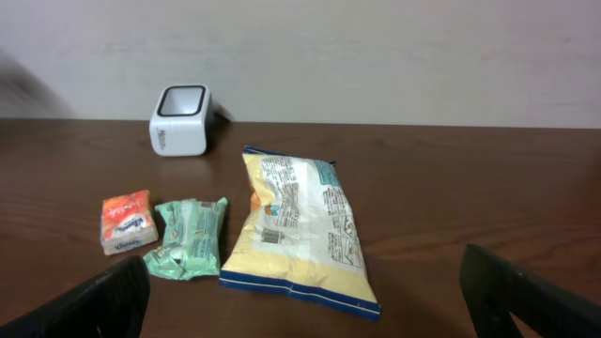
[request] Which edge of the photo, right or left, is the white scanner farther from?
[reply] right
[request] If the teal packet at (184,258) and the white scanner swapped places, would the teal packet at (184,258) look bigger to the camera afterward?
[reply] no
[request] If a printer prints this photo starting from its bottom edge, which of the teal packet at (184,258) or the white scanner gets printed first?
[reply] the teal packet
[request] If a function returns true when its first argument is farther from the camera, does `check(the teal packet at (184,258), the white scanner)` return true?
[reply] no
